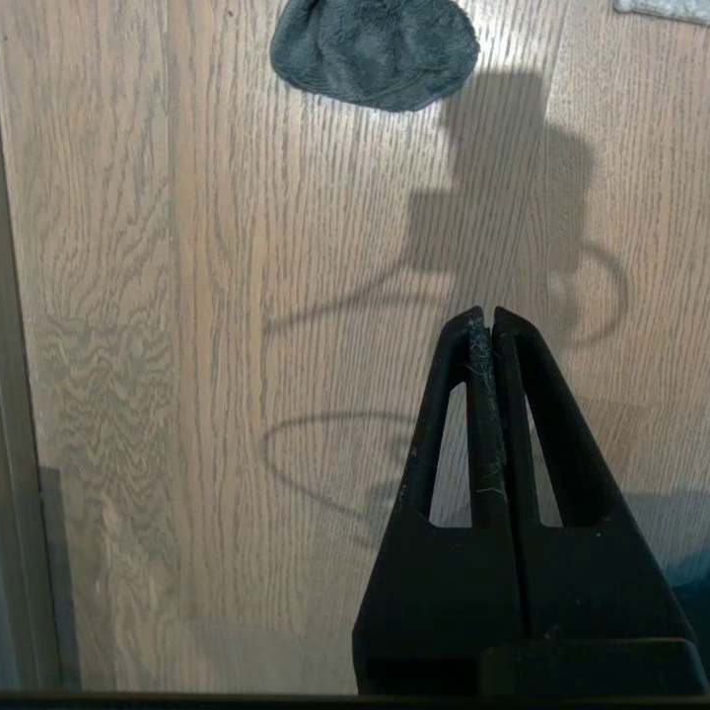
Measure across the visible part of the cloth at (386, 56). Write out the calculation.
True size ≈ 13.2 cm
Endpoints: (269, 56), (478, 56)
Apparent size = 478 - 269 = 209 px
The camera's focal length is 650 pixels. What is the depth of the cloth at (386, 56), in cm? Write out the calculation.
Depth = focal length · true size / apparent size = 650 · 13.2 / 209 = 41.1 cm
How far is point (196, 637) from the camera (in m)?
0.641
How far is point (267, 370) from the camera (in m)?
0.520
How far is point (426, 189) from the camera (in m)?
0.458
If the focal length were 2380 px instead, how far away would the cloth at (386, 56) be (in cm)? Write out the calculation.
Depth = focal length · true size / apparent size = 2380 · 13.2 / 209 = 150.3 cm
